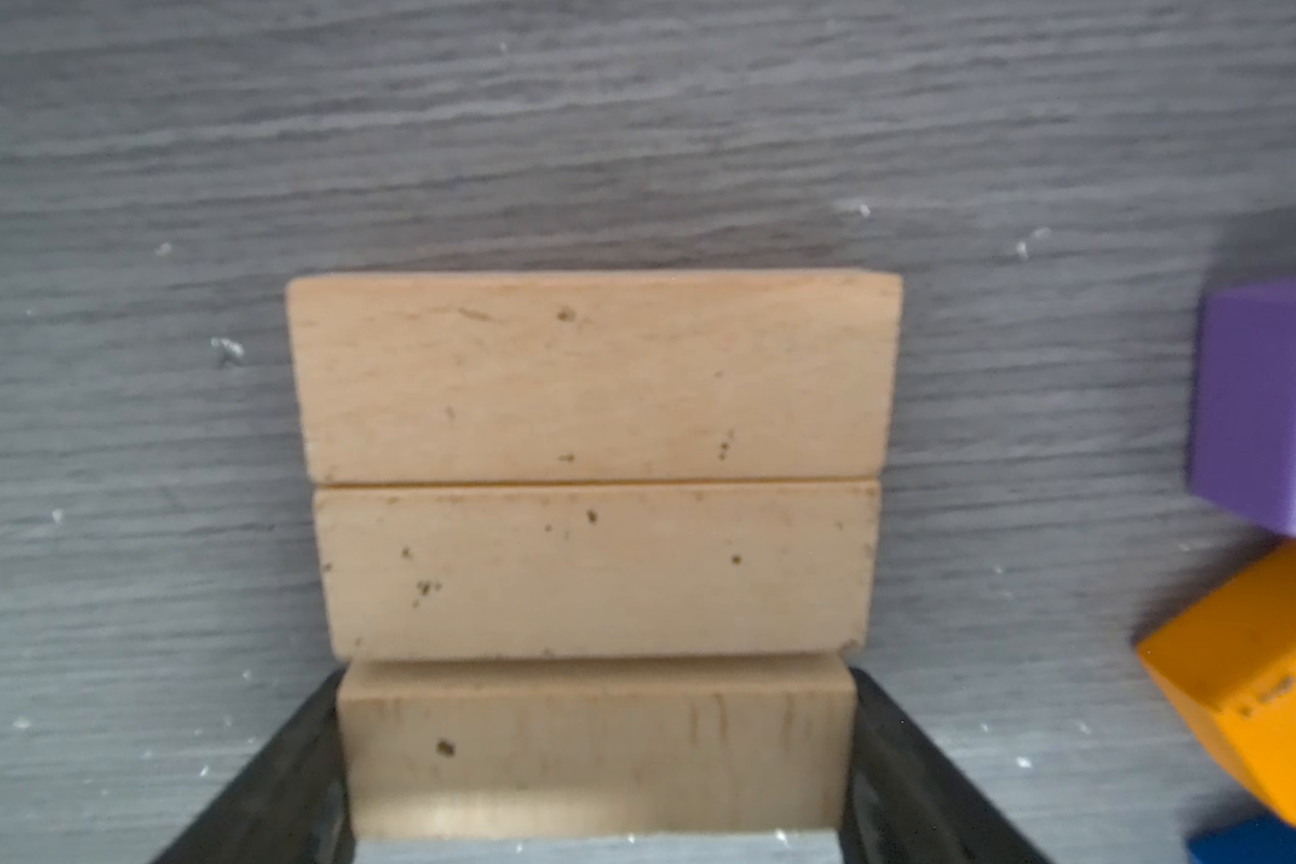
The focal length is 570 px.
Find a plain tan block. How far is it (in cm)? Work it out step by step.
Pixel: (477, 376)
Endpoints: (297, 379), (892, 373)
Size in pixels = sqrt((892 - 297)^2 + (379 - 373)^2) = 595 px
Physical size: about 7.4 cm
Depth = focal length * physical size / size in pixels = 570 * 7.4 / 595 = 7.1 cm
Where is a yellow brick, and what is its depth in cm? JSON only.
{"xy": [1266, 664], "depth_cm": 8.2}
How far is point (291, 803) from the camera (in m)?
0.07
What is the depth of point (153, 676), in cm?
9.7
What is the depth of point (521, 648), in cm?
7.8
